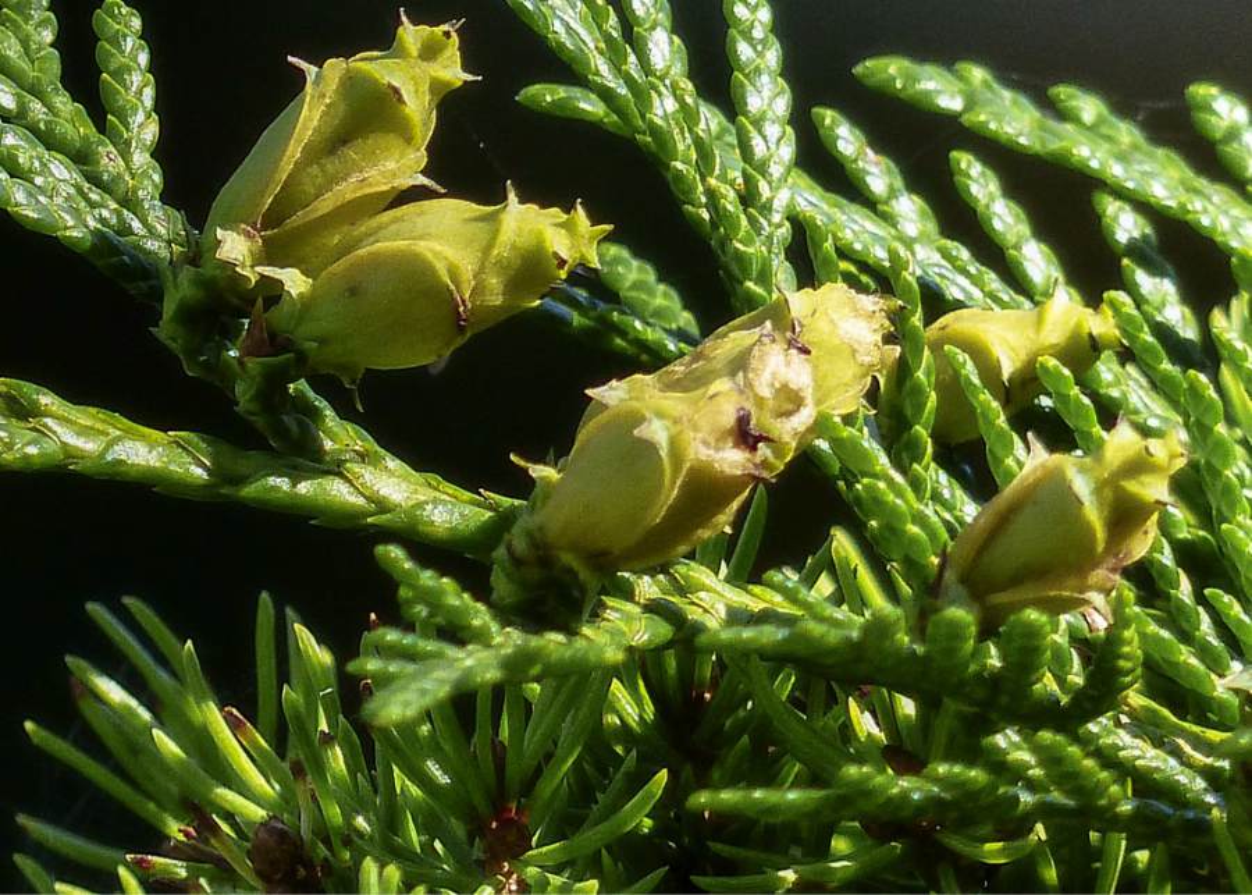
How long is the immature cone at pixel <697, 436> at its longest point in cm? 1.4 centimeters
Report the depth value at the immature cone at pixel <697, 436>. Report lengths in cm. 6.3 centimeters
